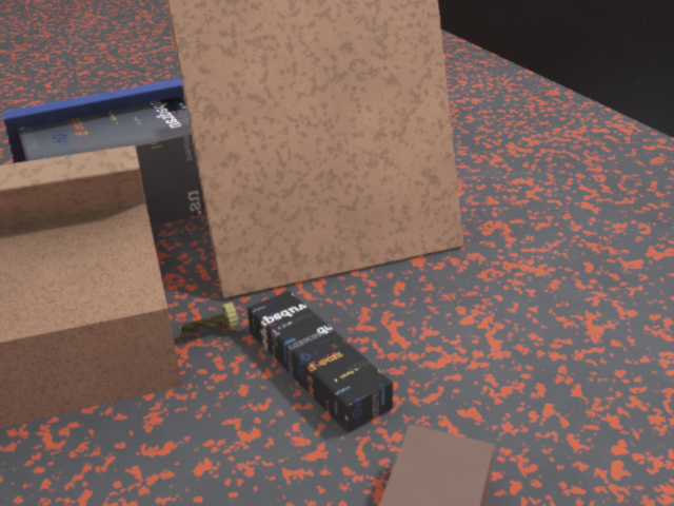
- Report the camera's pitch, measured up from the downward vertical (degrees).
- 57 degrees
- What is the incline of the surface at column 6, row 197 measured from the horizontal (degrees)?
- 57 degrees
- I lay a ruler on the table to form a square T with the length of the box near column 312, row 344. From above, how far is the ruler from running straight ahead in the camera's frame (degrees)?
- 55 degrees
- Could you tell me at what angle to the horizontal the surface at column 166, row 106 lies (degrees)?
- 0 degrees
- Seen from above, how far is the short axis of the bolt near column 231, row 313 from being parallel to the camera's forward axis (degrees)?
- 23 degrees
